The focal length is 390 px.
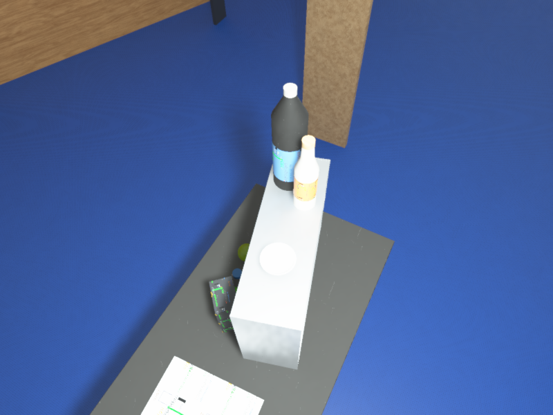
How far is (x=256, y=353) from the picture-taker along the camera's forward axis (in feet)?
3.606

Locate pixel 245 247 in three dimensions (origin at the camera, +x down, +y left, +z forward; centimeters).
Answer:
(13.6, 10.3, 132.0)

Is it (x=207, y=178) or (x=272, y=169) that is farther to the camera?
(x=207, y=178)

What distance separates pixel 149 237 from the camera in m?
2.455

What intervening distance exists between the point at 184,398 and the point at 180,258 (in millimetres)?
1315

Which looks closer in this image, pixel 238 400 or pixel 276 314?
pixel 276 314

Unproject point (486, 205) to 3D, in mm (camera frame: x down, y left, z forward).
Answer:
(-11, -1367, 2550)

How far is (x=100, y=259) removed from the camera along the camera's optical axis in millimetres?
2374

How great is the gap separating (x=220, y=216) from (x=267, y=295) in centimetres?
167.1

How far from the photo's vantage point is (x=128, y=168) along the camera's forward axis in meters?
2.788

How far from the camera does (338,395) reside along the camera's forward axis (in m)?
1.918

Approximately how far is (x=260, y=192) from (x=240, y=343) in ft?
2.110

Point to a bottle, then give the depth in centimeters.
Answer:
(287, 135), 91.1 centimeters

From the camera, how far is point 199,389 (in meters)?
1.127

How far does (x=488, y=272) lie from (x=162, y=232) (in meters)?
1.974

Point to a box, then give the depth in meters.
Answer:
[223,301], 1.105 meters

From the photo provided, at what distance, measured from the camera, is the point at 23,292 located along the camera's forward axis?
88.81 inches

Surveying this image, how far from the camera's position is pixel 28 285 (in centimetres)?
228.3

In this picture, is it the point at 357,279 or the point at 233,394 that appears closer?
the point at 233,394
